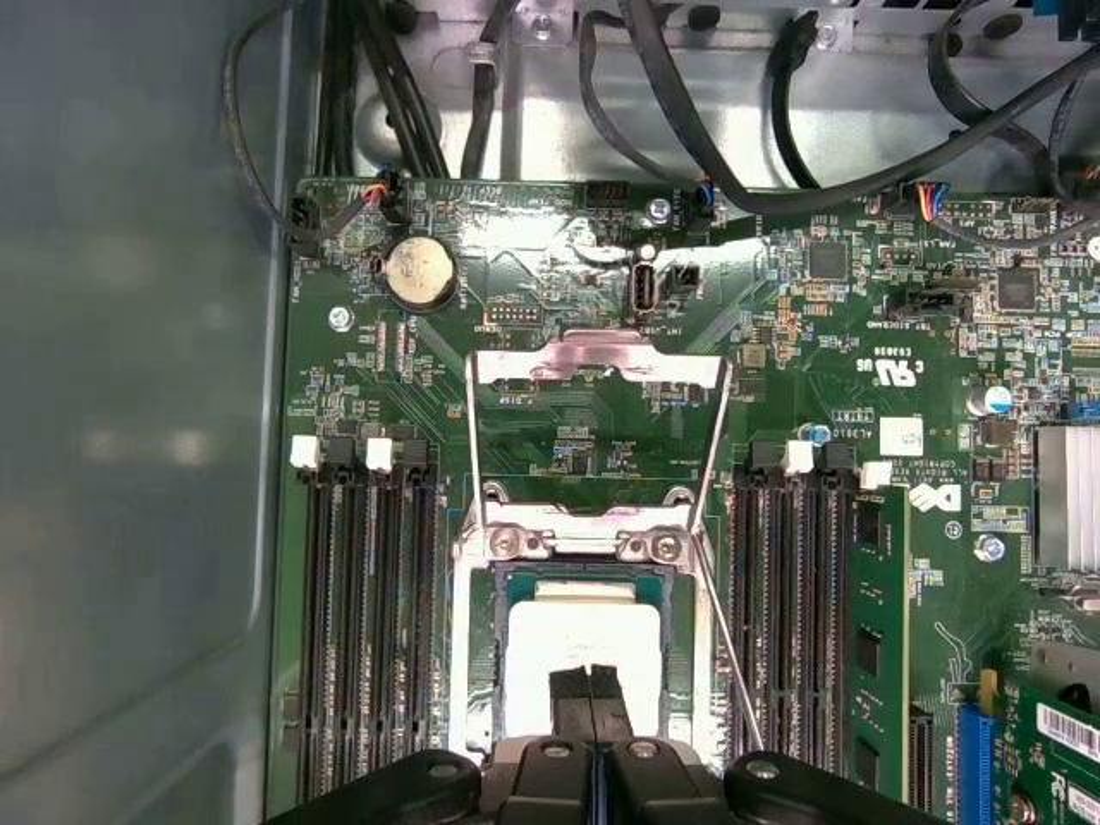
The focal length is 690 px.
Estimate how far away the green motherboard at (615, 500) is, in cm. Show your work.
True size ≈ 22.7 cm
Edges: (281, 496), (1043, 507)
Apparent size = √((1043 − 281)² + (507 − 496)²) = 762 px
Distance = focal length × true size ÷ apparent size = 690 × 22.7 ÷ 762 = 20.6 cm
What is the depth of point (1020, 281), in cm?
20.5
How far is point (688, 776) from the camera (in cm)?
9.9
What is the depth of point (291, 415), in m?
0.202
